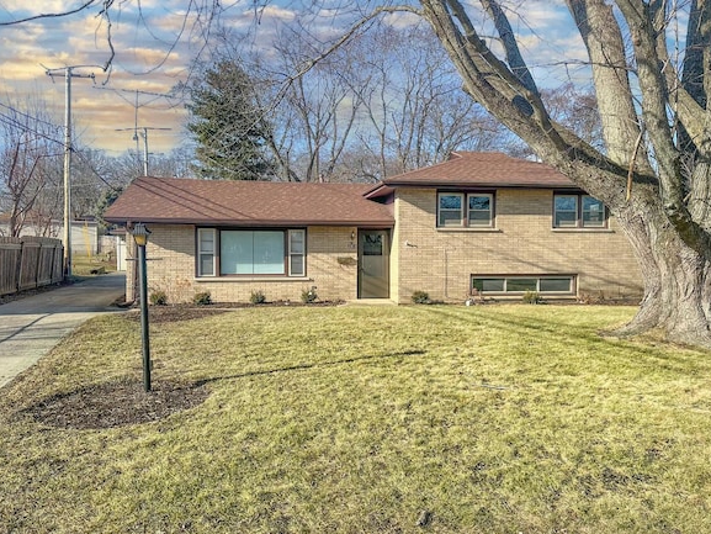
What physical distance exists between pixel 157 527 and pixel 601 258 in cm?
1513

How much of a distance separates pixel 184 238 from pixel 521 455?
1247cm

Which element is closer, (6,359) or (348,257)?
(6,359)

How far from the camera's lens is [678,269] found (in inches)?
315

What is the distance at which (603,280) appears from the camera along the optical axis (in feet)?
50.3

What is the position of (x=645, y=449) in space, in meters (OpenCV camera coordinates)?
(2.25, 1.42, 3.98)

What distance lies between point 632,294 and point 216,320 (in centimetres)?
1220

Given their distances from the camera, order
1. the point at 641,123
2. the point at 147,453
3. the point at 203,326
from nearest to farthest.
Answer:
the point at 147,453, the point at 641,123, the point at 203,326

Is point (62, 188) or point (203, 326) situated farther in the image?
point (62, 188)

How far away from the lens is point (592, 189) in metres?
8.20

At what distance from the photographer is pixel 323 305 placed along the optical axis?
47.4 feet

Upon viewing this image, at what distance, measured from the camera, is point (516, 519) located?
2.97 m

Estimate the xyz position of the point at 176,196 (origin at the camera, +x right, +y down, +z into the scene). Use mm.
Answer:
(-5363, -2109, 15267)

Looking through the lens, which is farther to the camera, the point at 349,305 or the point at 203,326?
the point at 349,305

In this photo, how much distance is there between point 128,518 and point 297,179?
2759 cm

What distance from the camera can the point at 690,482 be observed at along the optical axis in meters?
3.42

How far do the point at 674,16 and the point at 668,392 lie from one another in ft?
15.2

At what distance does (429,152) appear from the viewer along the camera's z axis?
31055 mm

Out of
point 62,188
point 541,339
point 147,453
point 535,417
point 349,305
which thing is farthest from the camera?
point 62,188

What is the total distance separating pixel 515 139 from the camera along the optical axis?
30.0 meters

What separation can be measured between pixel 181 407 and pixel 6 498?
1916 mm

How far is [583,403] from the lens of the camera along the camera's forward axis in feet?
16.9

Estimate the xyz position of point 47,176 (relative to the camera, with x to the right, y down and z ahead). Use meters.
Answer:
(-15.15, -4.42, 24.96)
